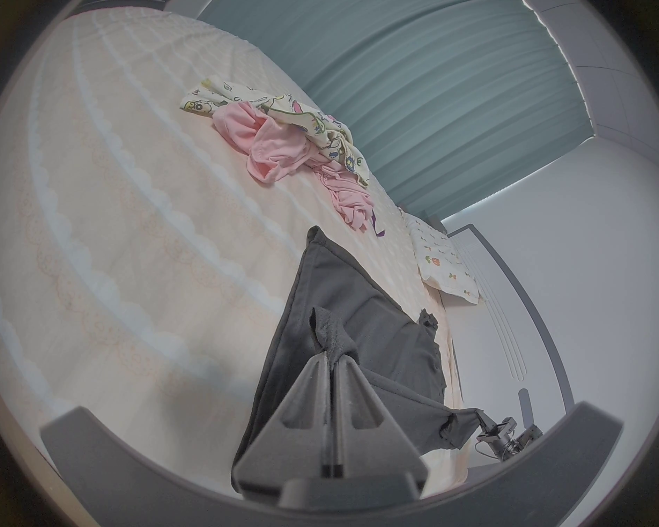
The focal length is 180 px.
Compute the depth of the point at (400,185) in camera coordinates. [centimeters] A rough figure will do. 144 centimetres.
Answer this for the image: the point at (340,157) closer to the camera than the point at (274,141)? No.
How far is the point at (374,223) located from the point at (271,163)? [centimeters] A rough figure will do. 37 centimetres.
